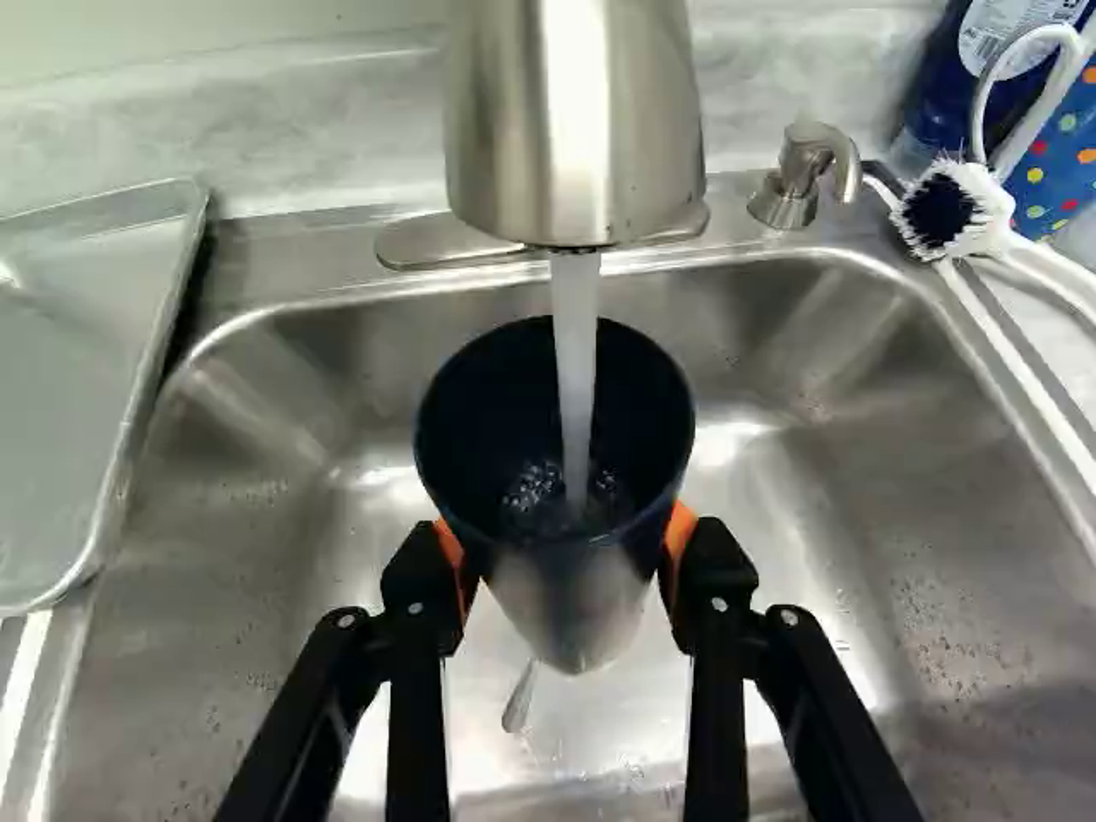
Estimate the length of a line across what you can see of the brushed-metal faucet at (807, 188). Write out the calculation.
Physical size ≈ 7.4 cm
Endpoints: (788, 228), (837, 130)
Size in the image = √((837 - 788)² + (228 - 130)²) = 110 px
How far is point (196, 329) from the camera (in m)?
0.28
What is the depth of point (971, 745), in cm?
27.4
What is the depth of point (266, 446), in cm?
31.9
